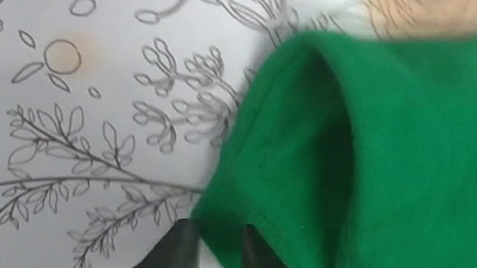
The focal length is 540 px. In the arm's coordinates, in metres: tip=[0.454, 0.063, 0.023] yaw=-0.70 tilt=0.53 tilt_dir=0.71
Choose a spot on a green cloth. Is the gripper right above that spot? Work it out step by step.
Green cloth: pixel (465, 182)
Going straight down, the gripper lands at: (214, 225)
Error right in the picture ≈ 0.058 m
Error up in the picture ≈ 0.021 m
Picture right, in the arm's axes = (cos(yaw), sin(yaw)) = (cos(-0.70), sin(-0.70)) = (0.765, -0.644)
Picture up, in the arm's axes = (-sin(yaw), cos(yaw)) = (0.644, 0.765)
Move = error right · picture right + error up · picture up = 0.058 · (0.765, -0.644) + 0.021 · (0.644, 0.765) = (0.058, -0.021) m
Target = tip + move = (0.454, 0.063) + (0.058, -0.021) = (0.512, 0.042) m
Distance to move = √(0.058² + (-0.021)²) = 0.062 m
Lined up (within 0.02 m)? 0.062 ≥ 0.02, so no
